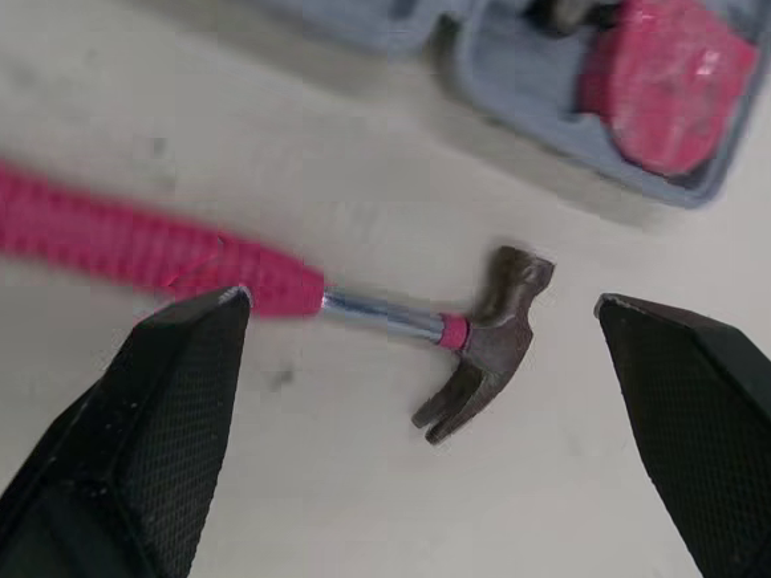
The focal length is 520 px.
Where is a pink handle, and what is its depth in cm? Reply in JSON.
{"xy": [20, 215], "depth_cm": 12.1}
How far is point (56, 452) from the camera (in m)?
0.057
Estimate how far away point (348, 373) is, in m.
0.169
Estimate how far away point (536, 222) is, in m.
0.181
